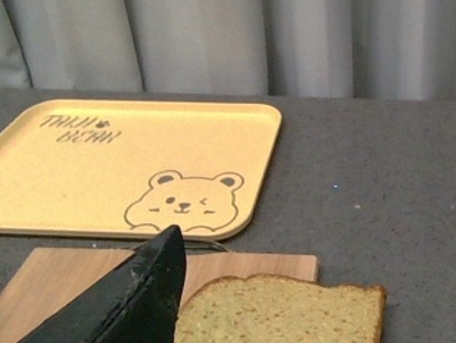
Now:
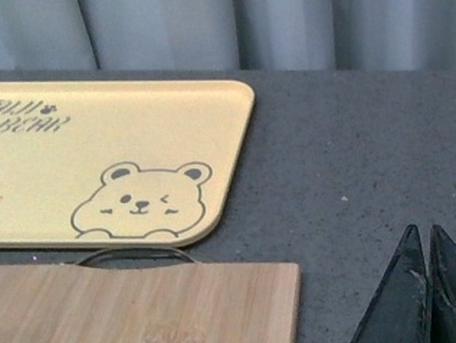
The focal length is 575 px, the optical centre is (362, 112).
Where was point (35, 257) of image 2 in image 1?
[94, 244]
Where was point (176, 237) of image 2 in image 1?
[213, 232]
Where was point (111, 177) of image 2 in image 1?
[157, 182]
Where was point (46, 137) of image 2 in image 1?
[101, 147]
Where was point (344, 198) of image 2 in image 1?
[357, 206]
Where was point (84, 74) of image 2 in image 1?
[132, 95]
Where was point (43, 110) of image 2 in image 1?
[98, 124]
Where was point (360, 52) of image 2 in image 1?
[375, 83]
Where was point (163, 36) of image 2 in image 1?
[203, 64]
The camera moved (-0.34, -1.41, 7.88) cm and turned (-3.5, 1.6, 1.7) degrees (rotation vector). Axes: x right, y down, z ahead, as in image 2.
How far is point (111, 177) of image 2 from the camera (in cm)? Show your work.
Same point in image 1: (157, 182)
Lens distortion: small
With the camera's turn undone = (157, 182) rotated by (3.5, -1.6, -1.7) degrees = (142, 153)
Parallax in x = 142 - 111 = 31 px
Pixels from centre = 142 - 362 = -220 px
Depth = (focal length × move right - pixels from centre × move ahead) / parallax = (575 × (-0.34) - (-220) × 7.88) / 31 = (-195.5 - (-1733.6)) / 31 = 1538.1 / 31 = 49.6 cm
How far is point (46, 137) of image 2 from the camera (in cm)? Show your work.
Same point in image 1: (101, 147)
Lens distortion: small
With the camera's turn undone = (101, 147) rotated by (3.5, -1.6, -1.7) degrees = (83, 120)
Parallax in x = 83 - 46 = 37 px
Pixels from centre = 83 - 362 = -279 px
Depth = (focal length × move right - pixels from centre × move ahead) / parallax = (575 × (-0.34) - (-279) × 7.88) / 37 = (-195.5 - (-2198.52)) / 37 = 2003.02 / 37 = 54.1 cm
